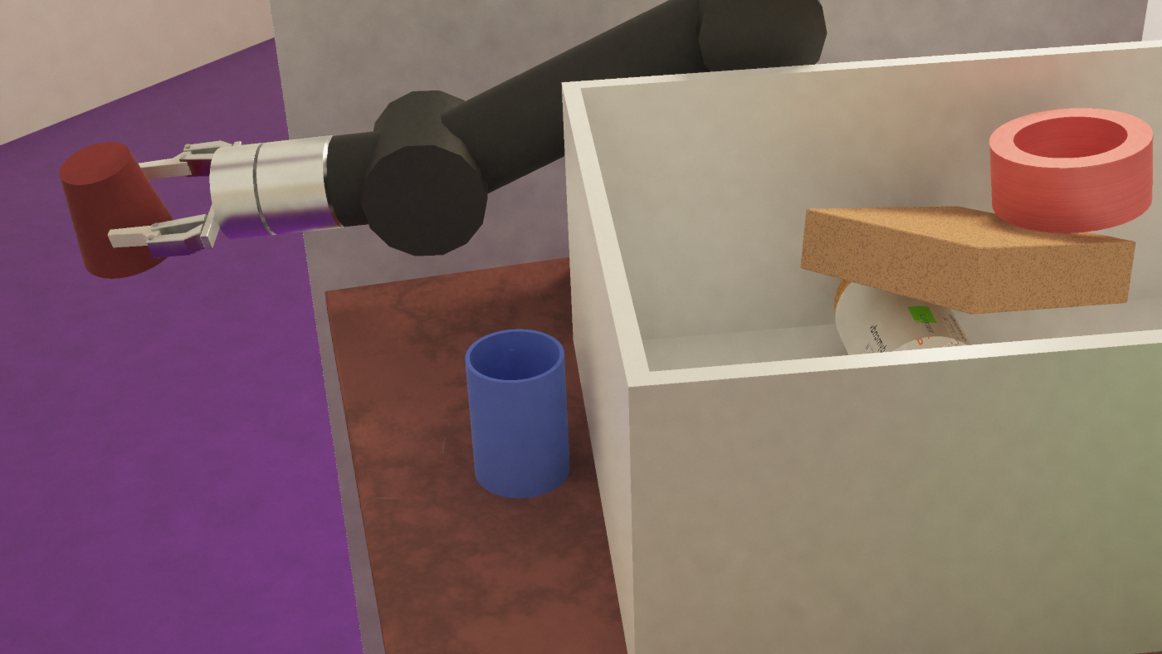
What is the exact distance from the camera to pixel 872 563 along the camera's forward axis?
0.888 meters

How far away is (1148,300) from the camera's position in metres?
1.281

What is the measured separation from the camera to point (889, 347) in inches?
43.45

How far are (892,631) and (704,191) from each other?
40.1 cm

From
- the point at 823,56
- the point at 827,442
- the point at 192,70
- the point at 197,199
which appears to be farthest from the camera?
the point at 192,70

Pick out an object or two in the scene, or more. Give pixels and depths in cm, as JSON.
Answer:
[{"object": "box", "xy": [966, 258], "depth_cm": 99.9}]

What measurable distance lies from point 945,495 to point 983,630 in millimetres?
106

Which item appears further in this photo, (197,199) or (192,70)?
(192,70)

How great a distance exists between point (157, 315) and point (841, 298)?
7.197 ft

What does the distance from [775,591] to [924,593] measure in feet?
0.284

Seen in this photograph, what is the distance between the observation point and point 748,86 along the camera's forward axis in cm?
115.3

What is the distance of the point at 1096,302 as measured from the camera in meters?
1.065

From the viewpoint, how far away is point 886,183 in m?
1.205

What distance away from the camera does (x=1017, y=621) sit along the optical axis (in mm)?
922

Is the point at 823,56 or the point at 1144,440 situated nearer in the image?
the point at 1144,440

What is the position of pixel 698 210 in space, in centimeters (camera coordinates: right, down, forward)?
(8.9, -8.8, 120.2)

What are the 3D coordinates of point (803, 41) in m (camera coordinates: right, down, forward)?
(0.164, -0.210, 1.173)

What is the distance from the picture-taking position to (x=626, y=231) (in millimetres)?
1206
